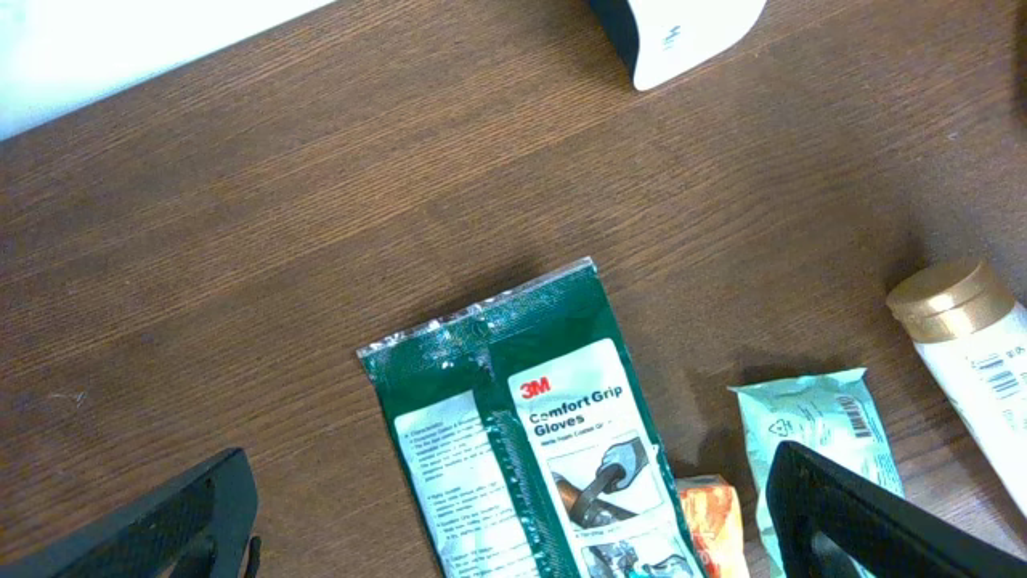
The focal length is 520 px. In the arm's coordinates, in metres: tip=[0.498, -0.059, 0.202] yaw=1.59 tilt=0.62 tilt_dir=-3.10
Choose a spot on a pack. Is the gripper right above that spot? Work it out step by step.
Pack: at (522, 431)
Spot straight below the gripper: (518, 412)
Gap right in the image ≈ 0.002 m
Gap up in the image ≈ -0.010 m
Image right, in the arm's axes = (cos(yaw), sin(yaw)) = (cos(1.59), sin(1.59)) = (-0.019, 1.000)
Image up, in the arm's axes = (-sin(yaw), cos(yaw)) = (-1.000, -0.019)
Move = gap right · image right + gap up · image up = 0.002 · (-0.019, 1.000) + (-0.010) · (-1.000, -0.019) = (0.010, 0.002) m
New position = tip + move = (0.498, -0.059) + (0.010, 0.002) = (0.508, -0.057) m
Distance to move = √(0.010² + 0.002²) = 0.010 m
Lined up (within 0.02 m)? 0.010 < 0.02, so yes
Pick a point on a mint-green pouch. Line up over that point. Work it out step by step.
Mint-green pouch: at (814, 410)
Spot straight below the gripper: (518, 412)
Gap right in the image ≈ 0.157 m
Gap up in the image ≈ 0.002 m
Image right, in the arm's axes = (cos(yaw), sin(yaw)) = (cos(1.59), sin(1.59)) = (-0.019, 1.000)
Image up, in the arm's axes = (-sin(yaw), cos(yaw)) = (-1.000, -0.019)
Move = gap right · image right + gap up · image up = 0.157 · (-0.019, 1.000) + 0.002 · (-1.000, -0.019) = (-0.005, 0.157) m
New position = tip + move = (0.498, -0.059) + (-0.005, 0.157) = (0.493, 0.098) m
Distance to move = √((-0.005)² + 0.157²) = 0.157 m
Lined up to begin with (within 0.02 m)? 0.157 ≥ 0.02, so no
